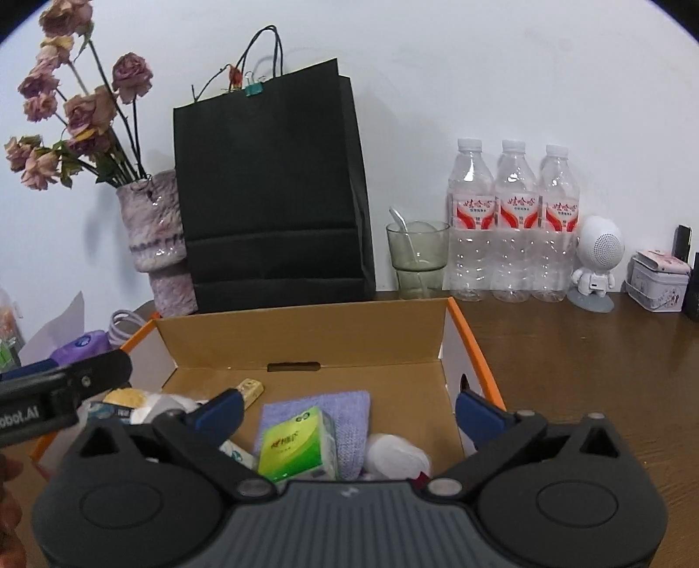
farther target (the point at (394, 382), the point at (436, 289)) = the point at (436, 289)
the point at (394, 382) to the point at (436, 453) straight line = 9.3 centimeters
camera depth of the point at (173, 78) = 40.0 centimeters
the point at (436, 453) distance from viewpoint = 22.7 centimeters
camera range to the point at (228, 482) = 5.6 centimeters
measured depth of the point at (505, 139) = 37.5 centimeters
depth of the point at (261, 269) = 41.9 centimeters
